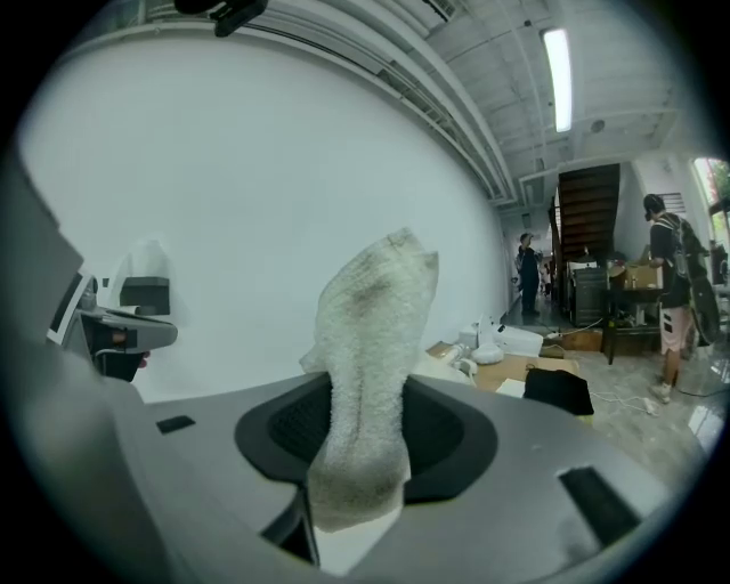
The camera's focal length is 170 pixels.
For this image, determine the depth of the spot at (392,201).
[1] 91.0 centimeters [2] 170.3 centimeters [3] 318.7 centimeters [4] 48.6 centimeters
[1] 91.0 centimeters
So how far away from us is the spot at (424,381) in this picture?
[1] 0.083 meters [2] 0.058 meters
[1] 0.083 meters
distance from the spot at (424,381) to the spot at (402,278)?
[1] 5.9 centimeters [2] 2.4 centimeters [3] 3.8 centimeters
[1] 5.9 centimeters
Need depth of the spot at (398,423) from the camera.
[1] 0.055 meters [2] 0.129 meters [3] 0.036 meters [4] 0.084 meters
[4] 0.084 meters
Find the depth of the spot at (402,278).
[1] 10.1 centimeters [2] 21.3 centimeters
[1] 10.1 centimeters
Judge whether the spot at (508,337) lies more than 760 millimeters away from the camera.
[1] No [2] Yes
[2] Yes
